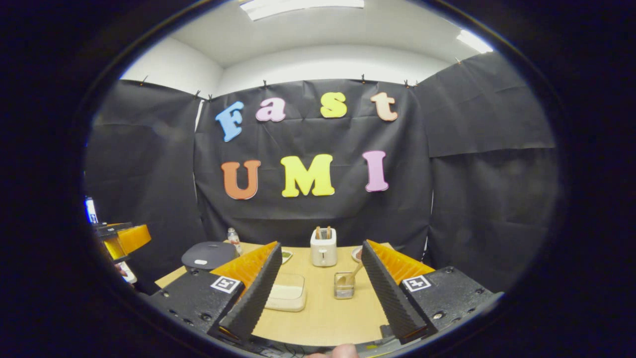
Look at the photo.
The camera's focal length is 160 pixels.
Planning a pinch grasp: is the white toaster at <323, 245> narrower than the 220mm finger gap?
yes
